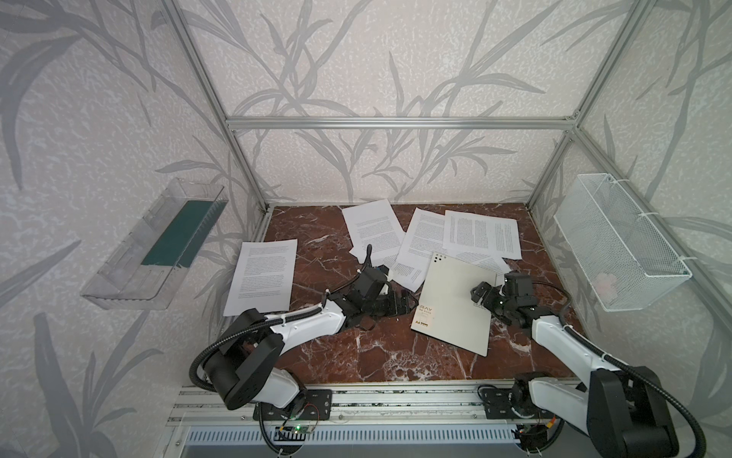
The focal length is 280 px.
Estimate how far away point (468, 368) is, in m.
0.823
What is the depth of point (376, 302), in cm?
73.5
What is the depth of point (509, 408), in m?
0.747
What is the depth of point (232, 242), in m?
1.048
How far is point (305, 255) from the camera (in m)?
1.077
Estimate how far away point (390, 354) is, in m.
0.844
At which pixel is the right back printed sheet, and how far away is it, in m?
(498, 236), 1.138 m
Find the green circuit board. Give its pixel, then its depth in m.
(298, 429), 0.720 m
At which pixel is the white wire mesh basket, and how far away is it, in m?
(618, 263), 0.800 m
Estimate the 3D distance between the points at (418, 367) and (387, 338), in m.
0.124
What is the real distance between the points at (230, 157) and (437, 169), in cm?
78.9
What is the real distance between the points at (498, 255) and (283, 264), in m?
0.820
